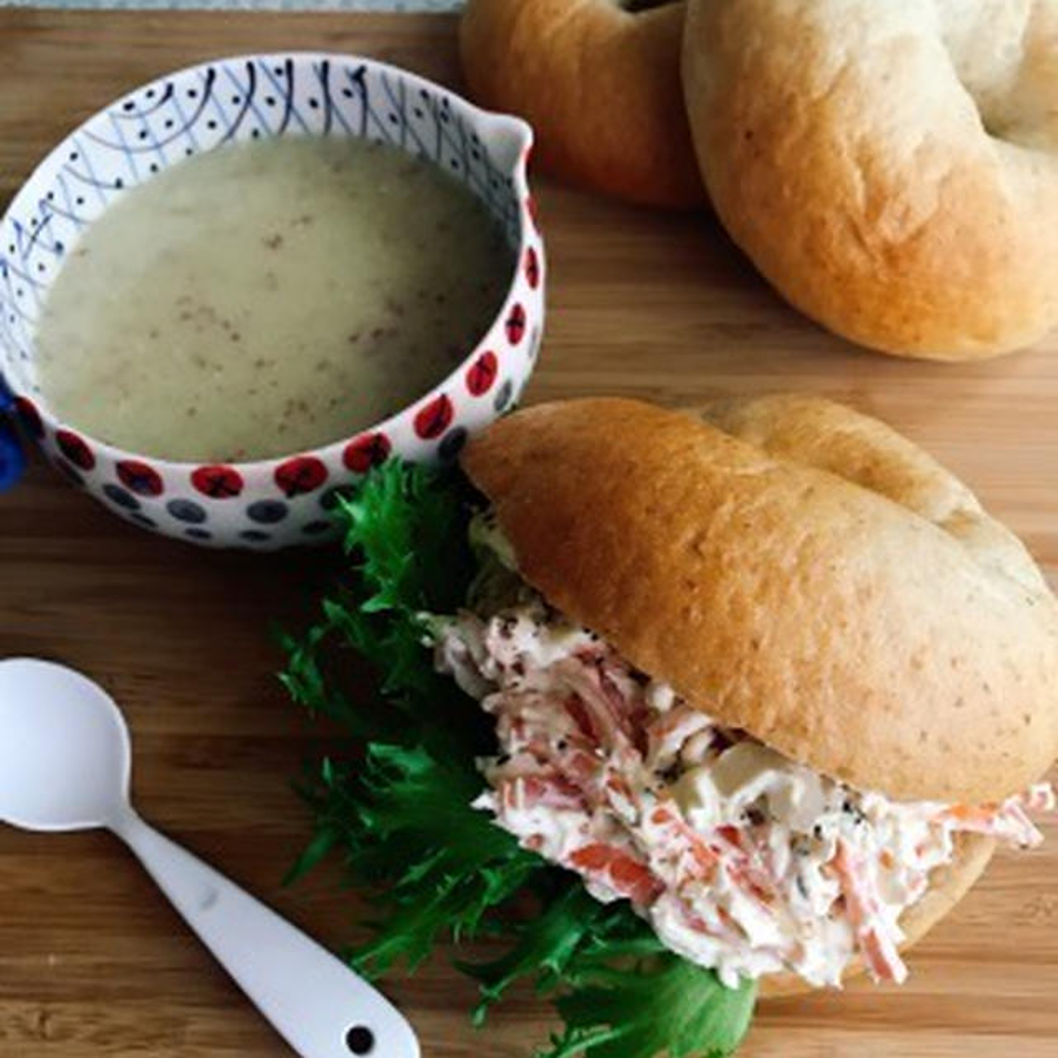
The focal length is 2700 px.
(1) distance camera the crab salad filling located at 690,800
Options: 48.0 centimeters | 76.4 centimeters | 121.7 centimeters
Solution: 48.0 centimeters
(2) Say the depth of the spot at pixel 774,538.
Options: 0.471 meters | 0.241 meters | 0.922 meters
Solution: 0.471 meters
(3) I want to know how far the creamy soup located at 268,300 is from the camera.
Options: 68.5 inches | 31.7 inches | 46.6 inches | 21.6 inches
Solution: 21.6 inches
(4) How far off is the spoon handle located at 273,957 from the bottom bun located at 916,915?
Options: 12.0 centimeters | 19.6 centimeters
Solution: 12.0 centimeters
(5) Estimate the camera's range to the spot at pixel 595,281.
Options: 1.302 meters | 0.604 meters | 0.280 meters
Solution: 0.604 meters
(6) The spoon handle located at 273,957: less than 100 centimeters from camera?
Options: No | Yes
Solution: Yes
